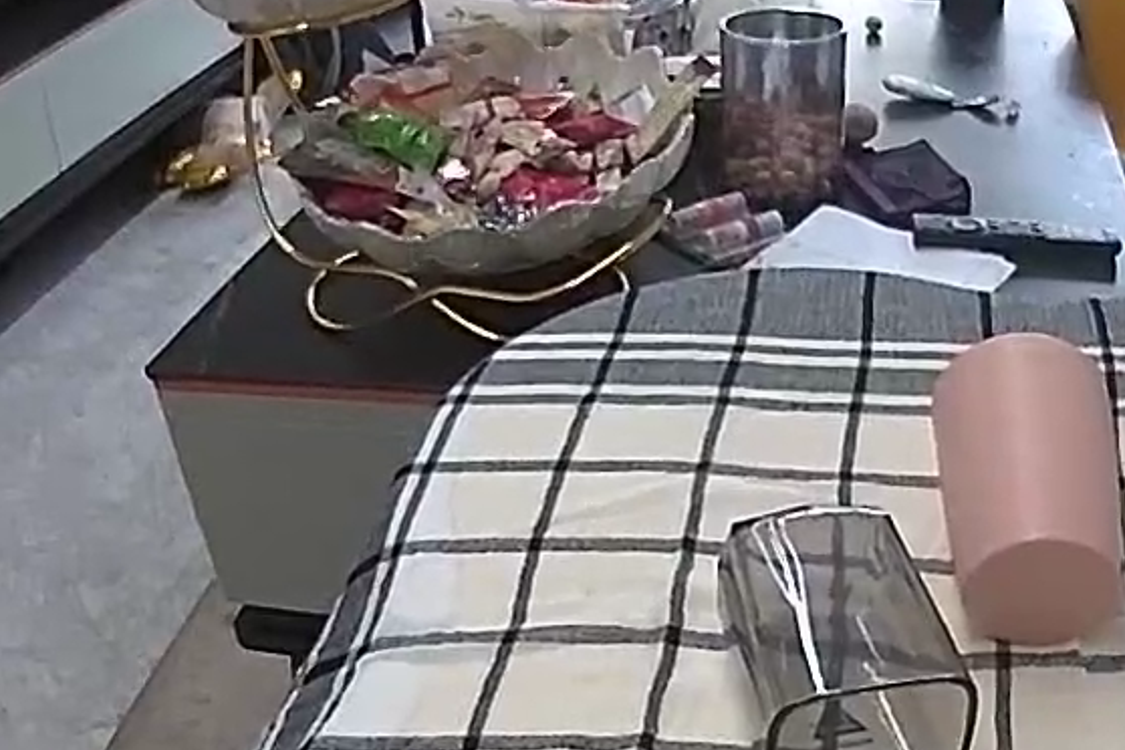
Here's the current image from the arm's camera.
Pushed sideways the long way to the frame's border, which border does the pink cup hit, left or right?
left
From which side should air be blown at the pink cup to move it toward the photo's middle, left or right?
right
